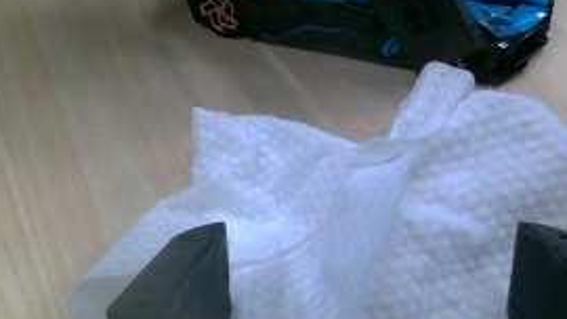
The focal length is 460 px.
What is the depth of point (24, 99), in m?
0.175
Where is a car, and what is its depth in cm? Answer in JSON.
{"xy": [395, 19], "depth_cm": 15.4}
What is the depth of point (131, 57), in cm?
18.5
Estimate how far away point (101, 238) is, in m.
0.137
